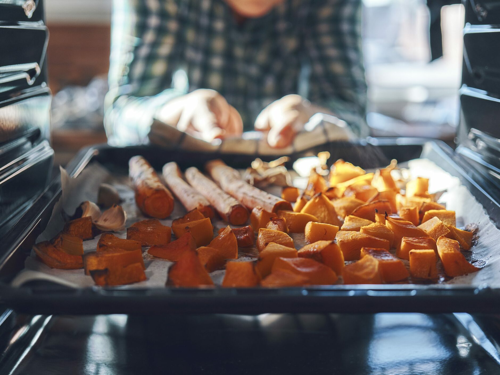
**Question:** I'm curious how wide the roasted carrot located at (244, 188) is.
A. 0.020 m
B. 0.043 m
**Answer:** A.

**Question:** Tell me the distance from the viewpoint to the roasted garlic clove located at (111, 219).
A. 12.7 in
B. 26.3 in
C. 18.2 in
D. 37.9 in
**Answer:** B.

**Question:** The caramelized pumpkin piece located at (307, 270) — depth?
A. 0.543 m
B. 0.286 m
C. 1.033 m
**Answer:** A.

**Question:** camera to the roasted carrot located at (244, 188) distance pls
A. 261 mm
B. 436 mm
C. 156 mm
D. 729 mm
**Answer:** D.

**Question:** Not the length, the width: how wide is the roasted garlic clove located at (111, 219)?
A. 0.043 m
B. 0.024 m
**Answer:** B.

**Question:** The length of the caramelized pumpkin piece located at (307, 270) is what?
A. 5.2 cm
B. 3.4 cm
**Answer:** A.

